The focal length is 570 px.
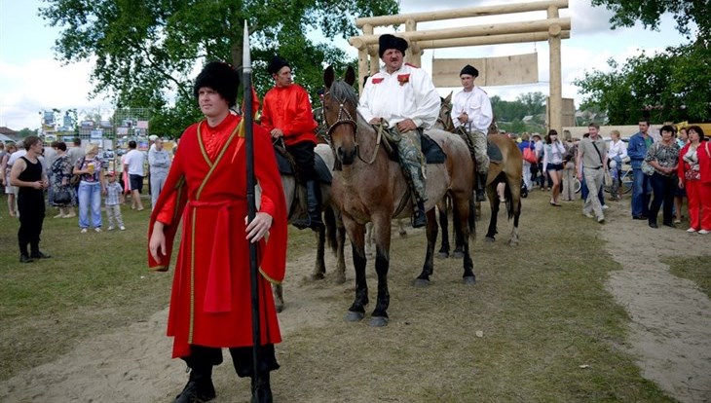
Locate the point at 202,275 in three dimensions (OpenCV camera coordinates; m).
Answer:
(-0.99, 0.48, 3.66)

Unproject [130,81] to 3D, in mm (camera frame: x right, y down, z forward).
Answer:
(-9480, -5057, 23766)

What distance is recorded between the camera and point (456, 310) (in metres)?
6.26

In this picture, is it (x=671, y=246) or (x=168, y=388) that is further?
(x=671, y=246)

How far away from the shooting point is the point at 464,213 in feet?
24.8

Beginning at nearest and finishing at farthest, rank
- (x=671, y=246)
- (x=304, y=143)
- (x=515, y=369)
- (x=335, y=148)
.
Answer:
(x=515, y=369) → (x=335, y=148) → (x=304, y=143) → (x=671, y=246)

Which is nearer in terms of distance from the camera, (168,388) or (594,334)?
(168,388)

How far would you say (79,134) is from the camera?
2045 cm

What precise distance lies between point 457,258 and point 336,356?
4.51m

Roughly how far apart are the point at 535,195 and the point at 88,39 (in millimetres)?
19571

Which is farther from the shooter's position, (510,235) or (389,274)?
(510,235)

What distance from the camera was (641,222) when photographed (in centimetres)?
1307

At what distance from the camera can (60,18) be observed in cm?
2441

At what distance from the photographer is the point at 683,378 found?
14.3 ft

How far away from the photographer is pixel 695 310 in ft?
20.3

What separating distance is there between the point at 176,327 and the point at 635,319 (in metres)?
4.59

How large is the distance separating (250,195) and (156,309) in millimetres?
3912

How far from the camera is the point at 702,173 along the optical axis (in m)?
11.5

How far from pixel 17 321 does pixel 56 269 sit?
117 inches

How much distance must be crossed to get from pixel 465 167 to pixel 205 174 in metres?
4.59

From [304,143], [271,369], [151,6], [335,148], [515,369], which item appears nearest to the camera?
[271,369]

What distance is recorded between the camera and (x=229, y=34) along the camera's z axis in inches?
871

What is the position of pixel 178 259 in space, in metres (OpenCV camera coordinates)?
(-1.19, 0.39, 3.81)
